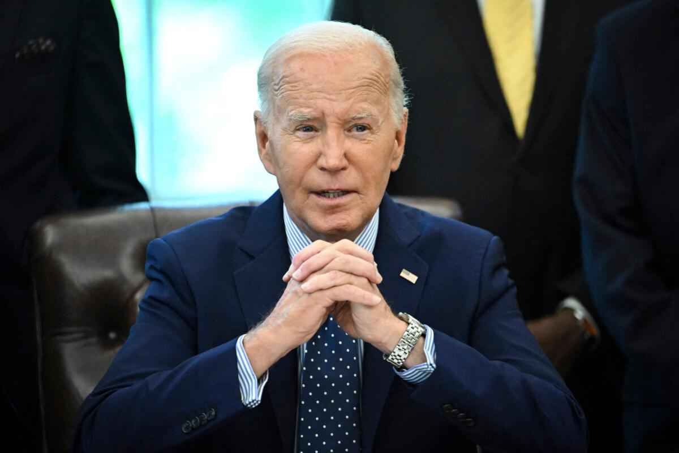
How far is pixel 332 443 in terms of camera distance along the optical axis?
12.7ft

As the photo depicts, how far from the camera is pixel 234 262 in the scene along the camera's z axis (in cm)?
423

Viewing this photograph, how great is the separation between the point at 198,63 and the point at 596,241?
2527 millimetres

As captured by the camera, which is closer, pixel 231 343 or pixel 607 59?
pixel 231 343

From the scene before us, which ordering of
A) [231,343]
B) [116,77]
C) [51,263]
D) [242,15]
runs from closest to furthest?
[231,343] < [51,263] < [116,77] < [242,15]

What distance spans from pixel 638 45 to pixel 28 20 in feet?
5.96

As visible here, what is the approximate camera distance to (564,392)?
3.90 metres

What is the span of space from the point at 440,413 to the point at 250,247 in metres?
0.82

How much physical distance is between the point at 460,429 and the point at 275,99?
850mm

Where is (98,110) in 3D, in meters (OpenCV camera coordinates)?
(-0.70, -0.33, 5.27)

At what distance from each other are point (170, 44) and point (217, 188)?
644 mm

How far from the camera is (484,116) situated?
5.95 m

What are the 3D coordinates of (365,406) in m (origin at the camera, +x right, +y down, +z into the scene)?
(0.06, 0.39, 3.93)

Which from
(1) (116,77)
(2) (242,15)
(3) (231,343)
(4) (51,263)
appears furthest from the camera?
(2) (242,15)

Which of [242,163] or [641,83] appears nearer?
[641,83]

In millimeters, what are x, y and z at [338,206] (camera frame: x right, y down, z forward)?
(-3, -43, 3937)

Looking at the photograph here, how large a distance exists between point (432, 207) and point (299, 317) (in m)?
1.34

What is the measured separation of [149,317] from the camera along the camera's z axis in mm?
4000

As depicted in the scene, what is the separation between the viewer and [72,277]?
4.40m

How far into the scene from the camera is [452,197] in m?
5.95

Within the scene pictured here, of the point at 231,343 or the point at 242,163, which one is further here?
the point at 242,163

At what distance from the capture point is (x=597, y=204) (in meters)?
5.39

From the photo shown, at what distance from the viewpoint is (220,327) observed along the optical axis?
4.08 meters
